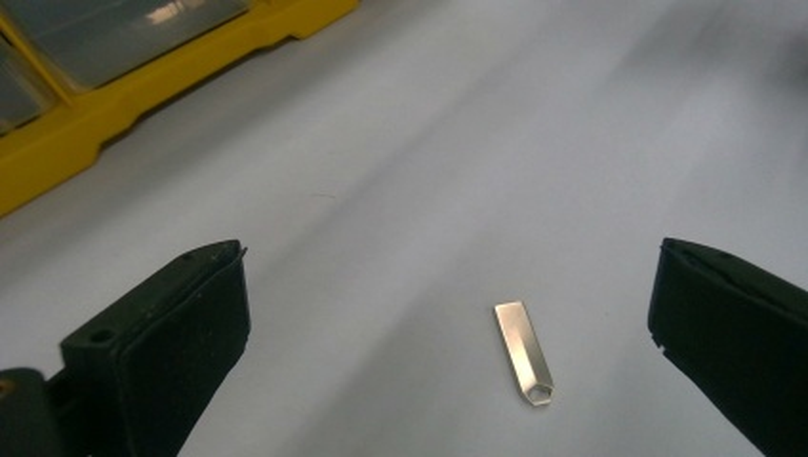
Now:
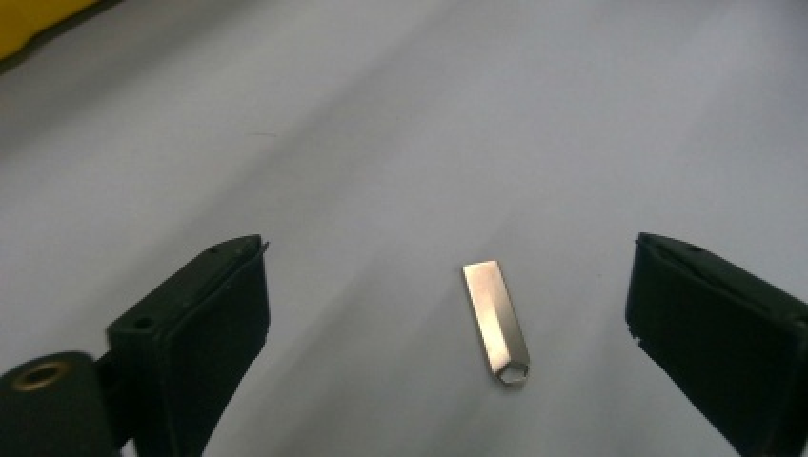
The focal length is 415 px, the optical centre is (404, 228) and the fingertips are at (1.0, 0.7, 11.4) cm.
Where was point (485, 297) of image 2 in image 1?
[514, 331]
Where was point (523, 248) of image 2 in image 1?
[544, 291]
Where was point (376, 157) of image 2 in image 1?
[418, 215]
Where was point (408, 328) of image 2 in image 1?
[449, 357]
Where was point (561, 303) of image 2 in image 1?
[578, 337]
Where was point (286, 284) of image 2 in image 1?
[345, 323]
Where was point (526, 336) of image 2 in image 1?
[549, 363]
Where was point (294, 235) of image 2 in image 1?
[350, 282]
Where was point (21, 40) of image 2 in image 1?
[130, 120]
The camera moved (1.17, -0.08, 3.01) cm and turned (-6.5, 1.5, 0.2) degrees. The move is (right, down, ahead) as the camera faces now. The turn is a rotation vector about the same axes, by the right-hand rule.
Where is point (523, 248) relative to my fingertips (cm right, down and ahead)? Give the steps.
Same point in image 1: (544, 291)
Lens distortion: small
With the camera's turn undone = (544, 291) rotated by (6.5, -1.5, -0.2) degrees = (531, 243)
Disparity in x = 531 − 523 = 8 px, too small to triangulate
Depth ≈ 14.2 cm
Right of the camera = (x − centre x) × depth / focal length = (523 − 404) × 14.2 / 415 = 4.1 cm
Down from the camera = (y − centre y) × depth / focal length = (248 − 228) × 14.2 / 415 = 0.7 cm
Offset = (right, down, depth) − fingertips = (4.1, 0.7, 14.2) − (1.0, 0.7, 11.4) = (3.1, 0.0, 2.8) cm
Between the fingers? no
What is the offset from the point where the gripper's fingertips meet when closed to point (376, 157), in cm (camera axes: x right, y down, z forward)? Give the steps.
Same point in image 1: (418, 215)
Lens distortion: small
With the camera's turn undone = (418, 215) rotated by (6.5, -1.5, -0.2) degrees = (407, 167)
Disparity in x = 407 − 376 = 31 px
Pixels from centre = 407 − 404 = 3 px
Depth = (focal length × move right − pixels from centre × move ahead) / disparity = (415 × 1.17 − 3 × 3.01) / 31 = (485.55 − 9.03) / 31 = 476.52 / 31 = 15.4 cm
Right of the camera = (x − centre x) × depth / focal length = (376 − 404) × 15.4 / 415 = -1.0 cm
Down from the camera = (y − centre y) × depth / focal length = (157 − 228) × 15.4 / 415 = -2.6 cm
Offset = (right, down, depth) − fingertips = (-1.0, -2.6, 15.4) − (1.0, 0.7, 11.4) = (-2.0, -3.3, 4.0) cm
Between the fingers? no
